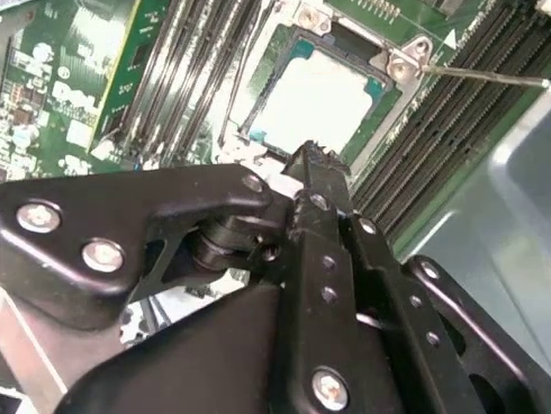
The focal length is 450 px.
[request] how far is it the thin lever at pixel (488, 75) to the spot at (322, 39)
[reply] 7.9 centimeters
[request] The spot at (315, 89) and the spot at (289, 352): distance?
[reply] 15.3 centimeters
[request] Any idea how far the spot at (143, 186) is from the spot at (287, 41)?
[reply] 12.8 centimeters
